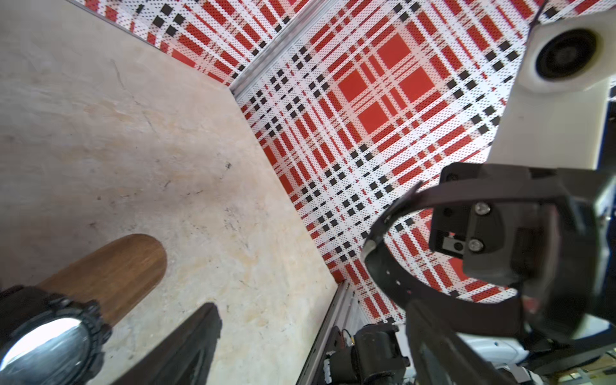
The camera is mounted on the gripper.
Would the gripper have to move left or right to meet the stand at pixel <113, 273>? left
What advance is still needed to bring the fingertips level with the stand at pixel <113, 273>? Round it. 2 in
